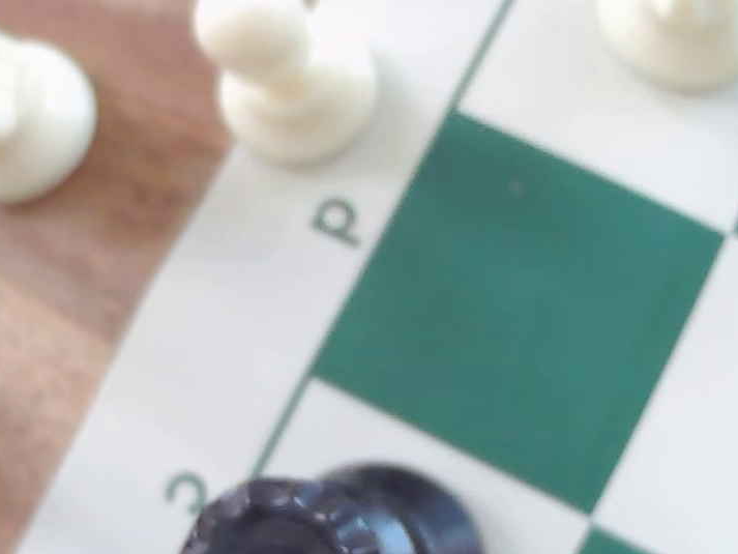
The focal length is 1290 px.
The spot at 313,296 lies at roughly 5.8 inches from the camera.
The z-distance from the camera to the spot at 77,314 is 6.0 inches.
The distance from the camera to the spot at 11,169 is 5.9 inches.
The distance from the camera to the spot at 408,229 is 5.8 inches.
The spot at 443,295 appears at a camera distance of 5.7 inches.
The spot at 394,296 is at a depth of 5.8 inches.
